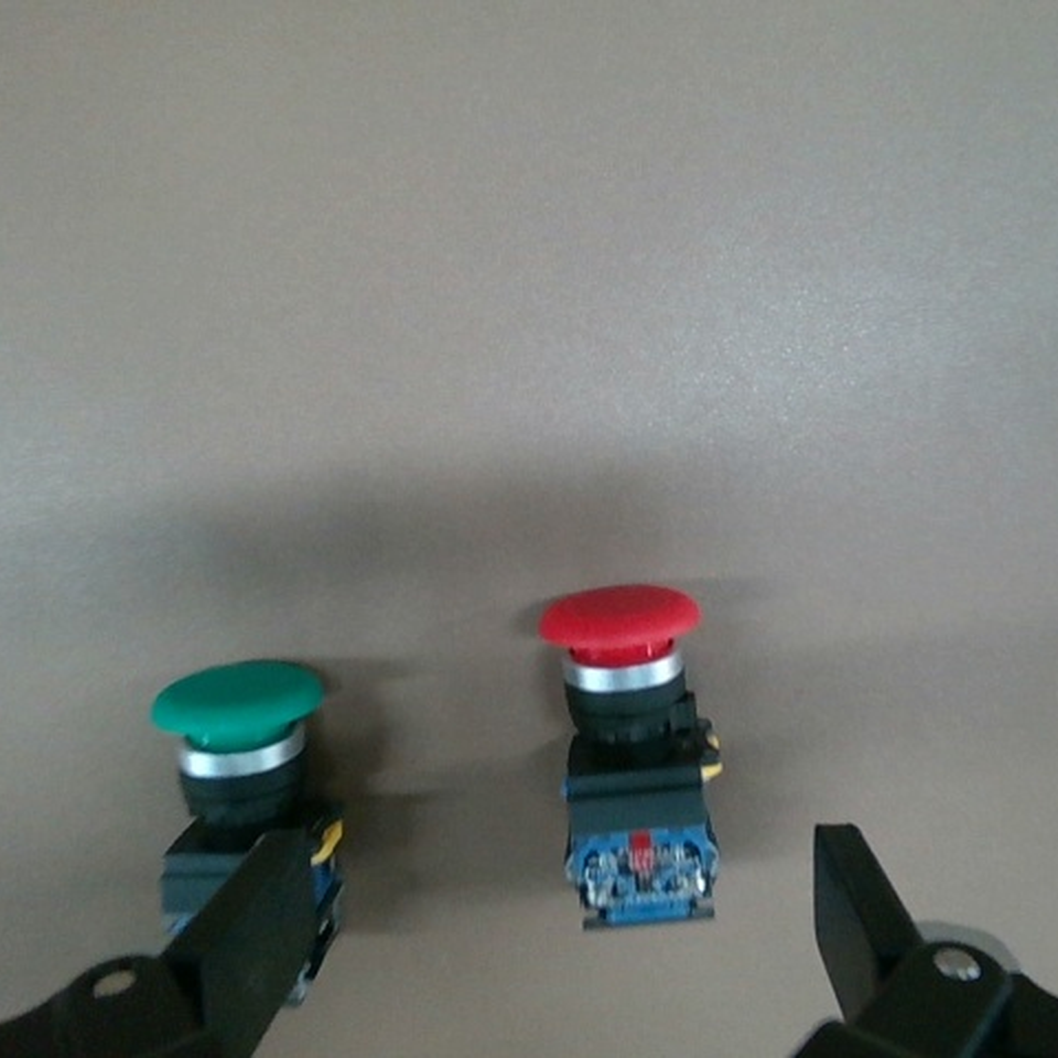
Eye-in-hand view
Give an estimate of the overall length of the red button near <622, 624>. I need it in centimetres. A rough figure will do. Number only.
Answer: 4
